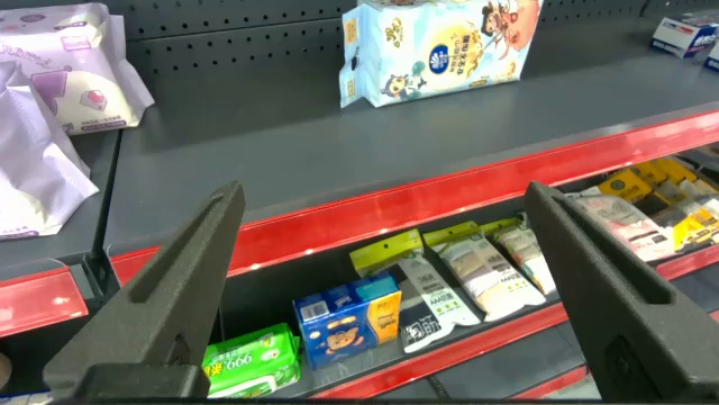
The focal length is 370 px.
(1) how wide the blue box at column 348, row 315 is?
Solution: about 0.157 metres
